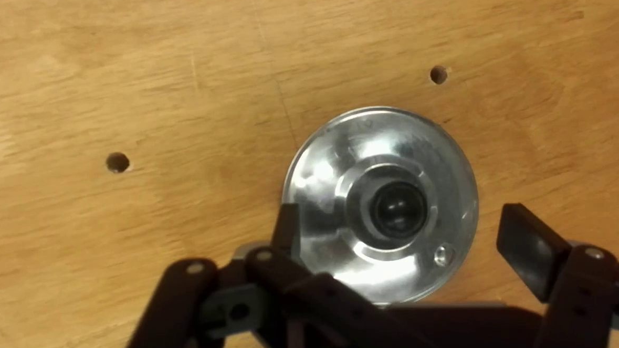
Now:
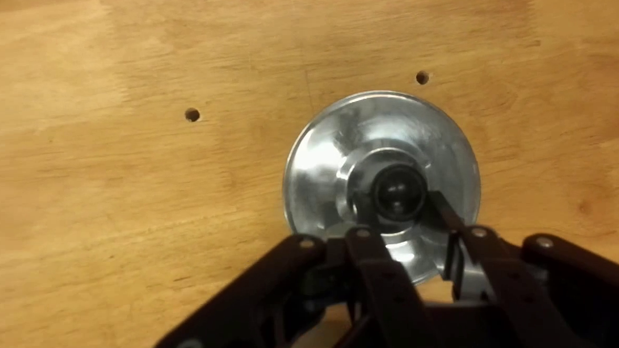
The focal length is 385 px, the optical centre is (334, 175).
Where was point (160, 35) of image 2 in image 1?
[57, 51]
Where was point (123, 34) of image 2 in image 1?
out of view
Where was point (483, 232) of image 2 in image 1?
on the gripper
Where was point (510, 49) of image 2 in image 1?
[546, 26]
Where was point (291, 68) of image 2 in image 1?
[257, 80]
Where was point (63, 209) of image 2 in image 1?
out of view
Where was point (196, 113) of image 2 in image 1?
[124, 159]
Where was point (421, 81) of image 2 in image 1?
[437, 80]
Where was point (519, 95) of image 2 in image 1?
[566, 86]
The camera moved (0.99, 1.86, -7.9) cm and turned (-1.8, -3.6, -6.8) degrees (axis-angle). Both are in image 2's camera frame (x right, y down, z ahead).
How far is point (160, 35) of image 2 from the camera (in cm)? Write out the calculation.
Same point in image 1: (57, 51)
Lens distortion: small
Without the rotation = (57, 51) rotated by (1.8, 3.6, 6.8) degrees = (106, 13)
Shift in x = 106 − 160 = -54 px
Pixels from centre = 106 − 334 = -228 px
Depth = (focal length × move right − pixels from centre × move ahead) ÷ shift = (385 × 0.99 − (-228) × (-7.9)) ÷ (-54) = (381.15 − 1801.2) ÷ (-54) = -1420.05 ÷ (-54) = 26.3 cm
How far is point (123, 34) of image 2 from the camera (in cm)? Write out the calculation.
Same point in image 1: out of view, so can't triangulate
Depth by eye ≈ 25.7 cm
